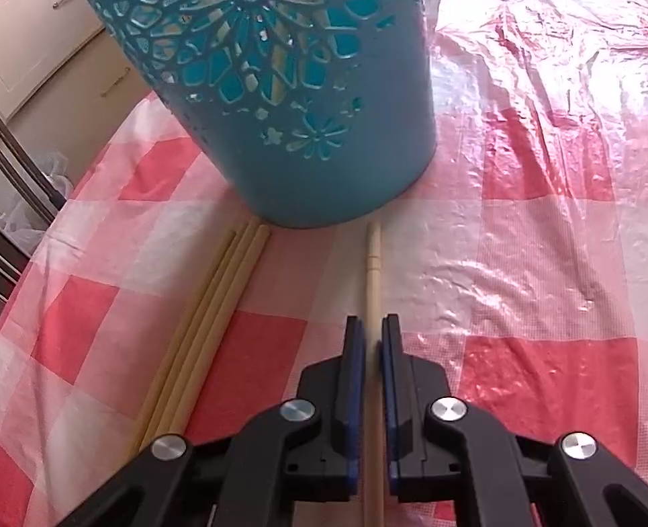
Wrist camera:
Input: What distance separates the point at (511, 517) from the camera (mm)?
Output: 50
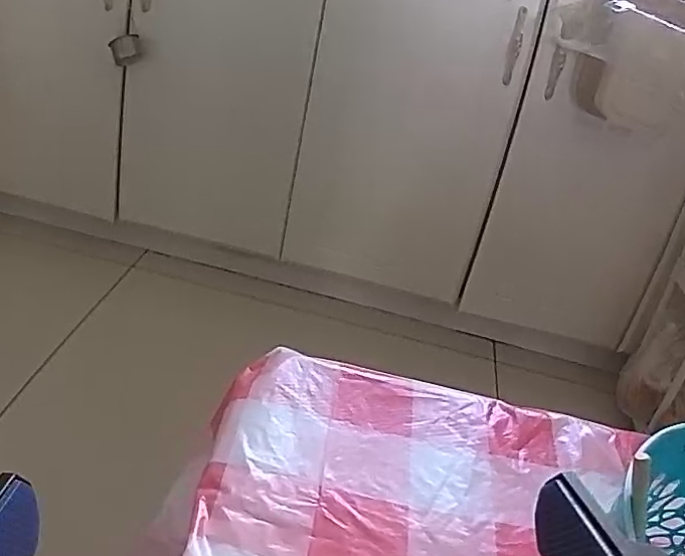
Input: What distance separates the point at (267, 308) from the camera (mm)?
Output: 1232
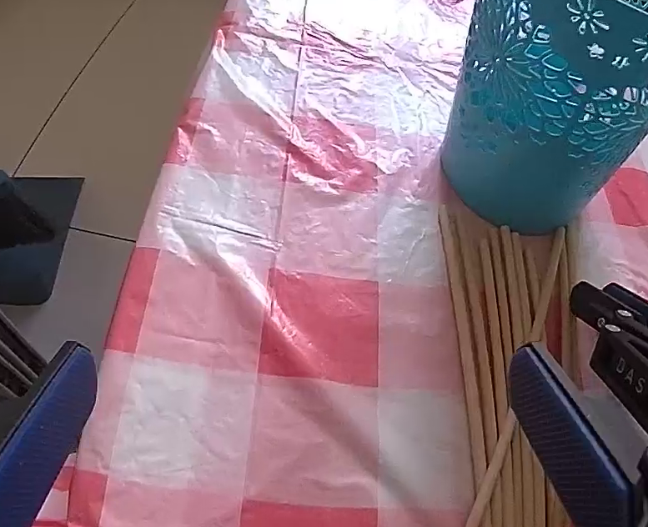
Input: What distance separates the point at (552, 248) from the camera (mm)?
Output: 286
